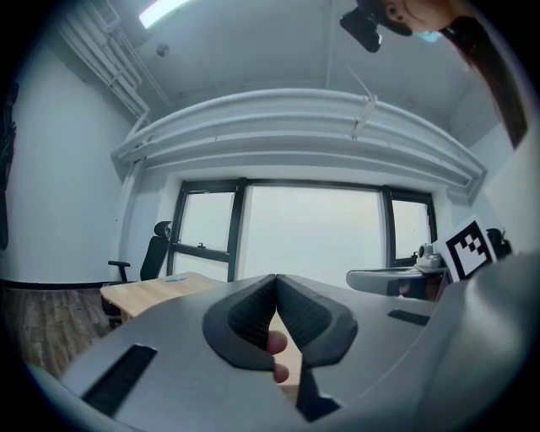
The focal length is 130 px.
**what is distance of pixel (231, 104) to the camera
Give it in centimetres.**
70.5 cm

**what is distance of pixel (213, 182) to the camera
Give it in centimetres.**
148.3 cm

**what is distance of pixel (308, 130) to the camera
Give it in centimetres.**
88.8 cm

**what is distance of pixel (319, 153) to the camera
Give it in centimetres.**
108.5 cm

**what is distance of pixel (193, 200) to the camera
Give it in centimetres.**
151.6 cm

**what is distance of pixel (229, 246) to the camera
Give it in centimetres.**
124.8 cm

